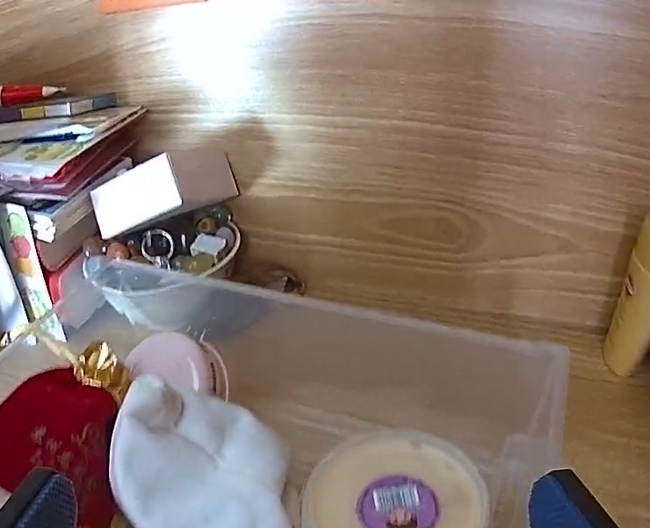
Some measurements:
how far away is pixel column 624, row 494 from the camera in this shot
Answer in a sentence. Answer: Pixel column 624, row 494 lies at roughly 23.8 centimeters from the camera.
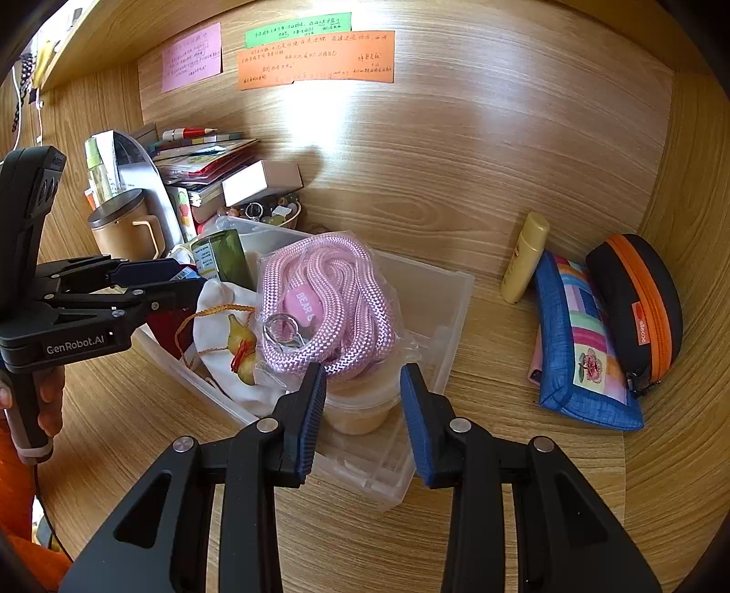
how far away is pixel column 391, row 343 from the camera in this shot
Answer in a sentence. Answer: Pixel column 391, row 343 lies at roughly 14.0 centimeters from the camera.
